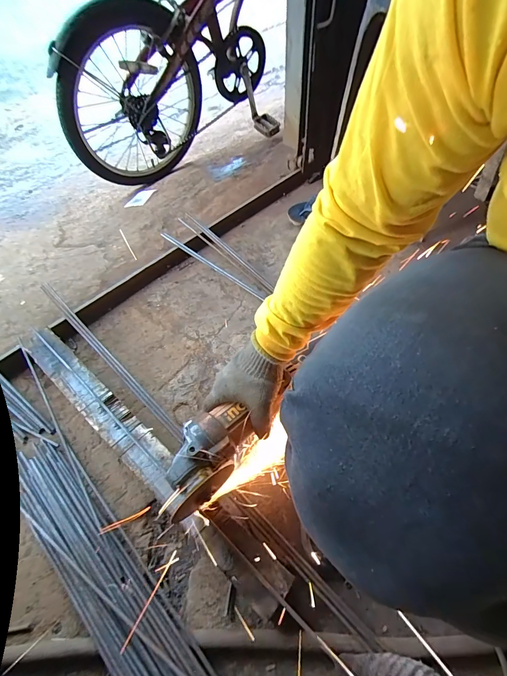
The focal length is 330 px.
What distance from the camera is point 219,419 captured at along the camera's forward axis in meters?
0.450

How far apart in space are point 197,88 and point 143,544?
1.253m

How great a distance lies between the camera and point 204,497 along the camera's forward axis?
41.9cm

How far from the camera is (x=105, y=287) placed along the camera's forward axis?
801 mm

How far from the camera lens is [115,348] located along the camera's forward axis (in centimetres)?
68.8

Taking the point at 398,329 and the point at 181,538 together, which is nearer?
the point at 398,329

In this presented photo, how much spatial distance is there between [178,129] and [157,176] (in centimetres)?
17.1

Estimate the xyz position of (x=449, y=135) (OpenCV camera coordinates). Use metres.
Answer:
(0.116, -0.120, 0.195)

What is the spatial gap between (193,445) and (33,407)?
374 mm

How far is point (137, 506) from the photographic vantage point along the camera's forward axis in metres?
0.506

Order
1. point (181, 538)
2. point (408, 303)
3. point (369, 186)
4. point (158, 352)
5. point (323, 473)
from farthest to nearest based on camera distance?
point (158, 352), point (181, 538), point (369, 186), point (408, 303), point (323, 473)

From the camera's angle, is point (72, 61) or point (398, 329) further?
point (72, 61)

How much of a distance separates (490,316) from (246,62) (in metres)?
1.313

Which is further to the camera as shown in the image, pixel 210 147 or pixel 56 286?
pixel 210 147

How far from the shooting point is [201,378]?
0.632 metres

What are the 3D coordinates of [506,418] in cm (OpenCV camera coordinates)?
(8.3, 2.6, 10.8)

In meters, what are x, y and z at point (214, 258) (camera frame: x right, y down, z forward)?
(-0.098, -0.198, 0.825)

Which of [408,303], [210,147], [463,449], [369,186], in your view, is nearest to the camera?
[463,449]

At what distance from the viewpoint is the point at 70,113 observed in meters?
0.888

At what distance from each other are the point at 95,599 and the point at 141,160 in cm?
156.7

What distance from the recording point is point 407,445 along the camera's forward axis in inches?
4.49

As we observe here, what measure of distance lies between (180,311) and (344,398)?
2.076ft

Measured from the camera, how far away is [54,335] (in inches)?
25.58
